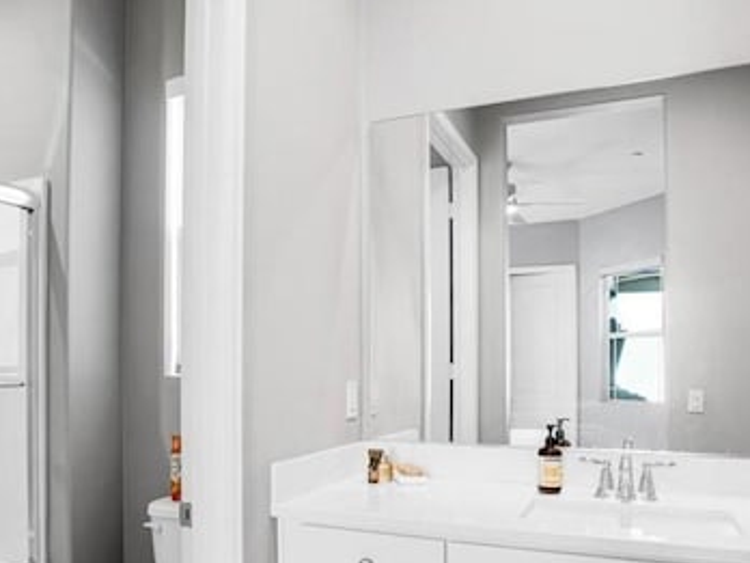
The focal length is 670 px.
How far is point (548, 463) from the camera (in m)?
1.815
